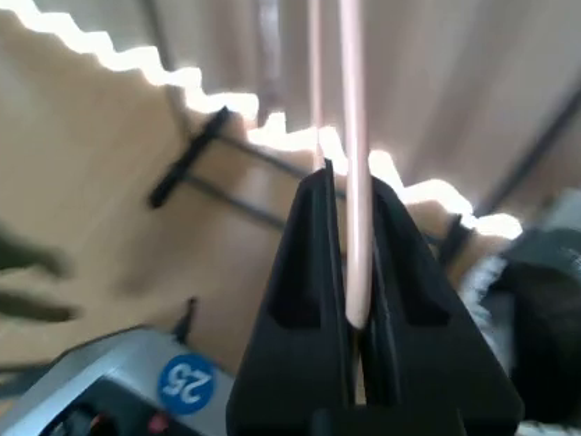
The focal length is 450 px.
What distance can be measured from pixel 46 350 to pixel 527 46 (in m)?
1.212

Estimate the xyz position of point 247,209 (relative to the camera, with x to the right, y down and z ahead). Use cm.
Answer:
(-11.3, -2.3, 123.8)

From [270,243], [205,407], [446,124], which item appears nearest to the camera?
[205,407]

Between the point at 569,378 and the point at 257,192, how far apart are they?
0.855 meters

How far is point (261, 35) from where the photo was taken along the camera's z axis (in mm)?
997

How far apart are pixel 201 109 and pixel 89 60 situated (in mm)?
445

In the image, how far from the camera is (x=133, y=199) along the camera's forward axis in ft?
4.165

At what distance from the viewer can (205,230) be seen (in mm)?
1222

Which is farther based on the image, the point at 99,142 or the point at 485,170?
the point at 99,142

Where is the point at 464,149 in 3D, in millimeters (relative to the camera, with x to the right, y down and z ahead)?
(408, -159, 1034)

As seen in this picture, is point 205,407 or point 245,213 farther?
point 245,213

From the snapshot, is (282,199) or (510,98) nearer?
(510,98)

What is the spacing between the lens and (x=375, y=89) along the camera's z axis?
995 millimetres

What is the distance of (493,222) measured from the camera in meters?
1.178

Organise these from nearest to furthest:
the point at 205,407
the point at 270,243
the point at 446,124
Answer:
the point at 205,407 → the point at 446,124 → the point at 270,243

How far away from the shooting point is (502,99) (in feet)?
2.787

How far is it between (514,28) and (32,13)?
4.997ft

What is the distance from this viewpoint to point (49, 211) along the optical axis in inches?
49.98

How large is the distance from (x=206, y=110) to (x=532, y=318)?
1043mm

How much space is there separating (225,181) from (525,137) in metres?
0.765

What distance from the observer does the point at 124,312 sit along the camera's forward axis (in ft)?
3.738

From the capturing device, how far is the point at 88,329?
112.6 centimetres

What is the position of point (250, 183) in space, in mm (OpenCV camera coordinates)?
(-109, -97, 1271)
